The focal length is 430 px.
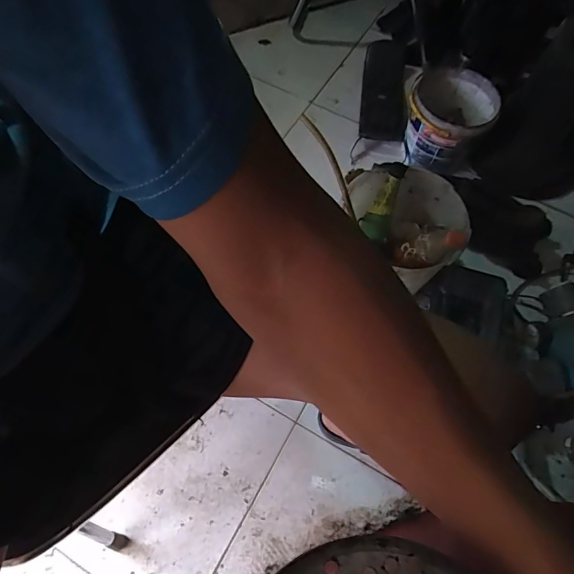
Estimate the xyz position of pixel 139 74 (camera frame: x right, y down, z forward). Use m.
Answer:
(-0.046, -0.067, 0.134)

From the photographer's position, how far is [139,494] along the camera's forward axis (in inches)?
31.95

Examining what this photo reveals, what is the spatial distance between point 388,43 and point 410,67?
121 millimetres

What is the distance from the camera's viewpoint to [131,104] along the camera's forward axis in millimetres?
137

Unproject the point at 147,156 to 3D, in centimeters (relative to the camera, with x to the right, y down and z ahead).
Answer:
(-4.9, -4.6, 14.9)

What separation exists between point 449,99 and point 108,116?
4.125ft

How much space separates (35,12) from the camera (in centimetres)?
12.1

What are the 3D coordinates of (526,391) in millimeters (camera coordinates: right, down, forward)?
(500, 218, 890)

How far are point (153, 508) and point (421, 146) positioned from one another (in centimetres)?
103.3

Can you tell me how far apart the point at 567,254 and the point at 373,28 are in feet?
3.440

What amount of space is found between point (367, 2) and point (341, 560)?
5.748 ft

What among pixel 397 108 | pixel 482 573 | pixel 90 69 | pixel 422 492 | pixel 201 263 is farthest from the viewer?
pixel 397 108

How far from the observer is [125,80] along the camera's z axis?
13.3cm

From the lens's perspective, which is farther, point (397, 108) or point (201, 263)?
point (397, 108)

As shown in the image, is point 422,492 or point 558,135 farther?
point 558,135

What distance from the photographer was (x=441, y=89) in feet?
3.867

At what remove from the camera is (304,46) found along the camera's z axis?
1462mm

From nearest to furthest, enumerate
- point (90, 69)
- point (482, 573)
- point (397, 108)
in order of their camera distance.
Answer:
point (90, 69), point (482, 573), point (397, 108)

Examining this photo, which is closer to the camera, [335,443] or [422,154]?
[335,443]

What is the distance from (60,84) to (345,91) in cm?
136.1

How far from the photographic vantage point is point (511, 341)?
89.8 centimetres

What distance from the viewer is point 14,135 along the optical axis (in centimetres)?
26.4

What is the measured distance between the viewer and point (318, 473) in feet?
2.710
